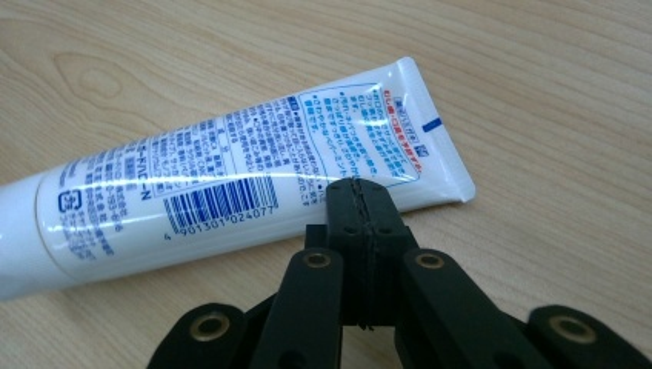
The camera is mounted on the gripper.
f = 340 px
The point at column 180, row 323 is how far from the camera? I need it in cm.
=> I'd say 5.6cm.
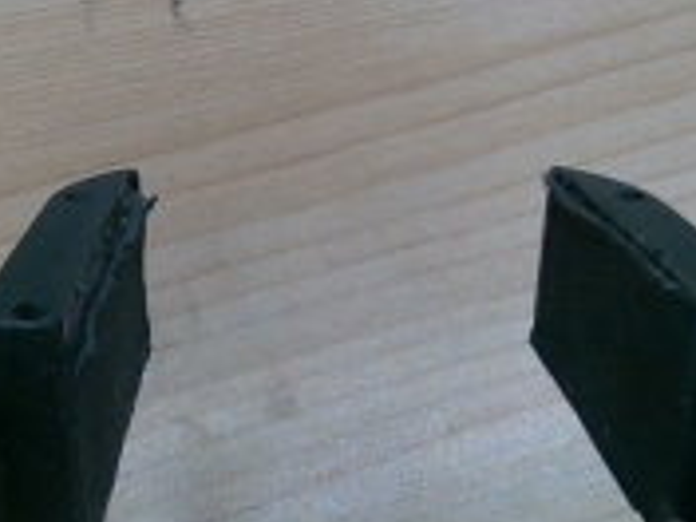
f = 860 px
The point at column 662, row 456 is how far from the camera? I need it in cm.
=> I'd say 8.7cm.
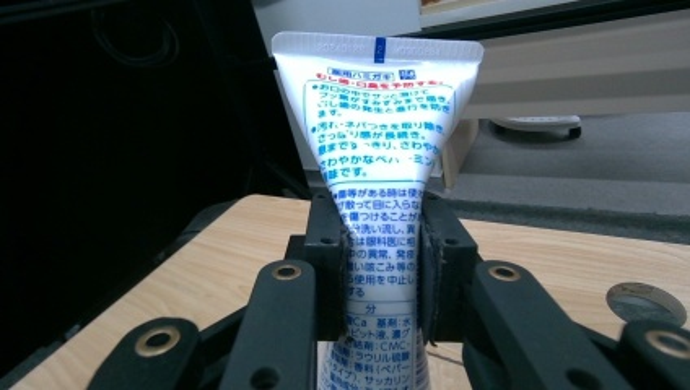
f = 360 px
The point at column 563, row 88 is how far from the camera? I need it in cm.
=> I'd say 106.9cm.
